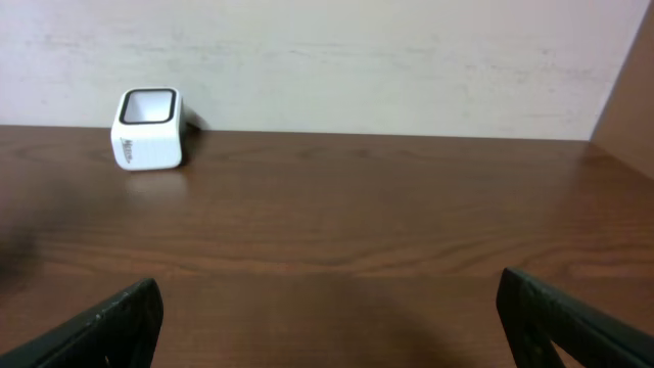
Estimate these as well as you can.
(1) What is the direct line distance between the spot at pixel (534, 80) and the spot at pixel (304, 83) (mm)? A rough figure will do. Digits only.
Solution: 399
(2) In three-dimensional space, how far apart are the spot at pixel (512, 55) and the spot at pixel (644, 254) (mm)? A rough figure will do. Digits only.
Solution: 348
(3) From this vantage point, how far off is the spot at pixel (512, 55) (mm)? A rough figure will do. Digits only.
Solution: 549
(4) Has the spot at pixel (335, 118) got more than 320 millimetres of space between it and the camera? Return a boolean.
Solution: True
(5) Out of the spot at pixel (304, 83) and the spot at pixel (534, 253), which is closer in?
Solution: spot at pixel (534, 253)
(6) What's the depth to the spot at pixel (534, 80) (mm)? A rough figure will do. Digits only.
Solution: 568
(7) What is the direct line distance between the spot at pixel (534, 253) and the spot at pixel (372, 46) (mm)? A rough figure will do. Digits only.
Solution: 381
